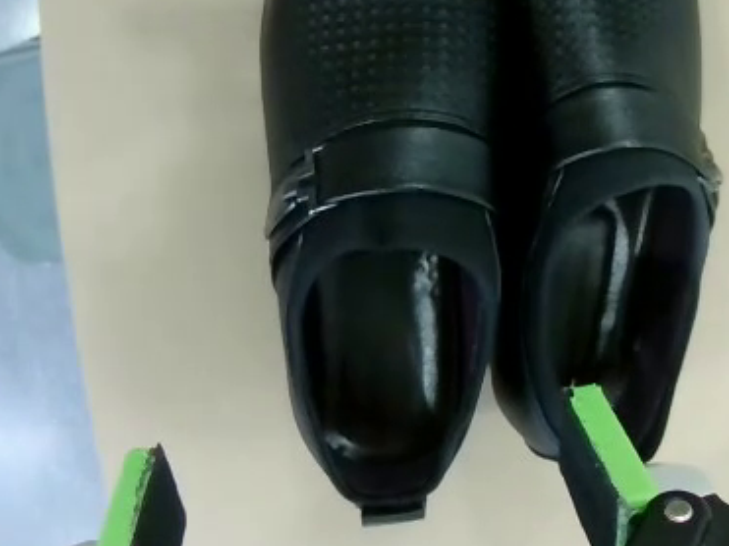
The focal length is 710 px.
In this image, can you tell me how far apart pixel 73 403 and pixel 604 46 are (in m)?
1.322

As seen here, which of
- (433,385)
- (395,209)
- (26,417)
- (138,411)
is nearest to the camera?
(395,209)

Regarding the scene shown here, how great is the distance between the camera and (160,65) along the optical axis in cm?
27.8

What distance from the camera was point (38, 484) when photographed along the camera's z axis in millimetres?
1390

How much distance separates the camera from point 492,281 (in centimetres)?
21.8

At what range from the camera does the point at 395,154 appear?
0.691ft

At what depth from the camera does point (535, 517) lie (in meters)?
0.371

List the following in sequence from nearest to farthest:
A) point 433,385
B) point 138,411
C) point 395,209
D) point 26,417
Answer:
point 395,209
point 433,385
point 138,411
point 26,417

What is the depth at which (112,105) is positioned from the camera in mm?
282

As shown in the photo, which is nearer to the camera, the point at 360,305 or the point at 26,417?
the point at 360,305

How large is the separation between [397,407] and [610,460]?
14.9cm

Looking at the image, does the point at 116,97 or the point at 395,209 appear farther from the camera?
the point at 116,97

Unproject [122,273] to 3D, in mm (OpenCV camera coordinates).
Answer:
(-109, 1, 308)

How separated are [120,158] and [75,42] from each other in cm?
5.4

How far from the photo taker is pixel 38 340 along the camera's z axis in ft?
4.170

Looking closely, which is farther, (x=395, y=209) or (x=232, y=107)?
(x=232, y=107)

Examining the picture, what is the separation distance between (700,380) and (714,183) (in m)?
0.160

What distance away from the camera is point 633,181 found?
0.207 metres

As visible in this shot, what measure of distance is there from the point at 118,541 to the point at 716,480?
14.50 inches

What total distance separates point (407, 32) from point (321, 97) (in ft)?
0.117

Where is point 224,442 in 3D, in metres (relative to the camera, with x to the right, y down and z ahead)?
(-0.068, 0.085, 0.341)

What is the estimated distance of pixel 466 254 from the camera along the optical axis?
8.28 inches

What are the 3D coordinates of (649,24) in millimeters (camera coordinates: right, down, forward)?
(103, -87, 229)
